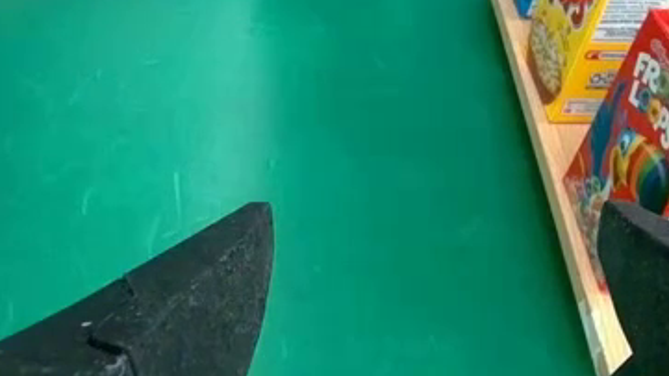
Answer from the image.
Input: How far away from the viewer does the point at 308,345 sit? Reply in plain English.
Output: Its depth is about 31.0 centimeters.
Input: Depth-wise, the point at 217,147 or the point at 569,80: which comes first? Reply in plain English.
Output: Closer: the point at 569,80
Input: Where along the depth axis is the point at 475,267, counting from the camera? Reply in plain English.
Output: The point at 475,267 sits about 34.2 centimeters away.
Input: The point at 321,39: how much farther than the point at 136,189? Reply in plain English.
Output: It's 9.4 centimeters deeper.
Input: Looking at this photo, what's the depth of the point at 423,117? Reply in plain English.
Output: It's about 41.2 centimeters away.
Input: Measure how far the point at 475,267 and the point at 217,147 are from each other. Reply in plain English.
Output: approx 17.4 centimeters
